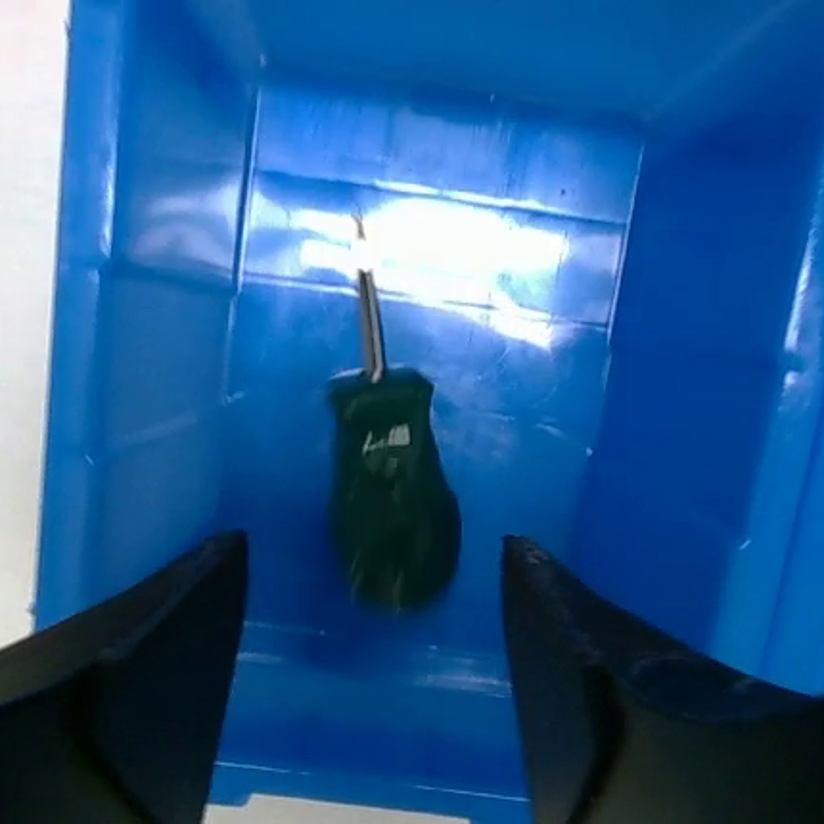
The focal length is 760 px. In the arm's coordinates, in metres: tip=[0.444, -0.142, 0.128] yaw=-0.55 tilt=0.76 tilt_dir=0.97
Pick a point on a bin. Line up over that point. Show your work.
Bin: pixel (635, 206)
Going straight down, the gripper lands at: (368, 483)
Gap right in the image ~ 0.087 m
Gap up in the image ~ 0.088 m
Image right, in the arm's axes = (cos(yaw), sin(yaw)) = (cos(-0.55), sin(-0.55)) = (0.853, -0.523)
Image up, in the arm's axes = (-sin(yaw), cos(yaw)) = (0.523, 0.853)
Move = gap right * image right + gap up * image up = 0.087 * (0.853, -0.523) + 0.088 * (0.523, 0.853) = (0.120, 0.030) m
New position = tip + move = (0.444, -0.142) + (0.120, 0.030) = (0.564, -0.112) m
Length of the move = sqrt(0.120**2 + 0.030**2) = 0.124 m
Lined up already (within 0.02 m)? 0.124 >= 0.02, so no
